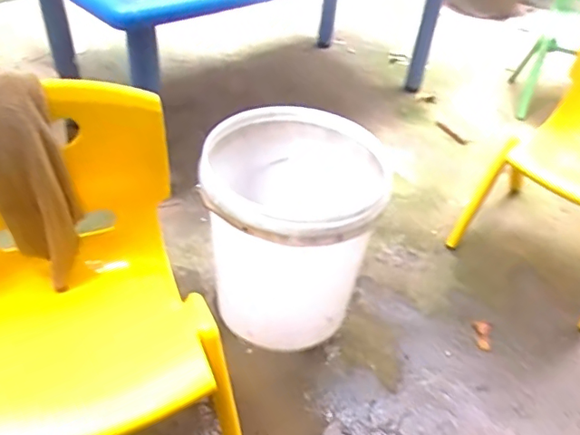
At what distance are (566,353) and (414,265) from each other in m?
0.332

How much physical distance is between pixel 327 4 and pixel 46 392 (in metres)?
1.435

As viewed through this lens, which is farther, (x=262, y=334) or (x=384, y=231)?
(x=384, y=231)

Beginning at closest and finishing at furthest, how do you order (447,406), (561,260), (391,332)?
(447,406) < (391,332) < (561,260)

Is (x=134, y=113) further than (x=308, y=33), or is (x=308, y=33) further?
(x=308, y=33)

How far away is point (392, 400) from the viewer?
0.901m

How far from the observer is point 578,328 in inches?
40.63

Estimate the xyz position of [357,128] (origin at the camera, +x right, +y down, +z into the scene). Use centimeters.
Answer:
(11.7, -15.5, 91.7)

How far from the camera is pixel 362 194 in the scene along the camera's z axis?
0.963 metres

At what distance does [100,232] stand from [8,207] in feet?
0.383

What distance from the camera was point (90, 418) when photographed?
0.644 meters

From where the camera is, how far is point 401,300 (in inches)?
42.22

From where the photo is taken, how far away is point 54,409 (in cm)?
62.8

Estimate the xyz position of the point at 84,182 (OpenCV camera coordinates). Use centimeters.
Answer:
(-26.1, -4.4, 67.2)

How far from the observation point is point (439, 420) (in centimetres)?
87.7

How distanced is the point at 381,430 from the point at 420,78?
109.5cm

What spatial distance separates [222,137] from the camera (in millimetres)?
897

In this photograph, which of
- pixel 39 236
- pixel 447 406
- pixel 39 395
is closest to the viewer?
pixel 39 395

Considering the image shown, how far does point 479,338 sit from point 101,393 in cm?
69.5

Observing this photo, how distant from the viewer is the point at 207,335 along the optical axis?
661 millimetres

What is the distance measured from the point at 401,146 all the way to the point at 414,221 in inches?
11.56

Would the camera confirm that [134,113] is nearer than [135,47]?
Yes

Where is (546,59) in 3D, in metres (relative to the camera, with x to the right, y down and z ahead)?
(0.744, -0.460, 1.533)
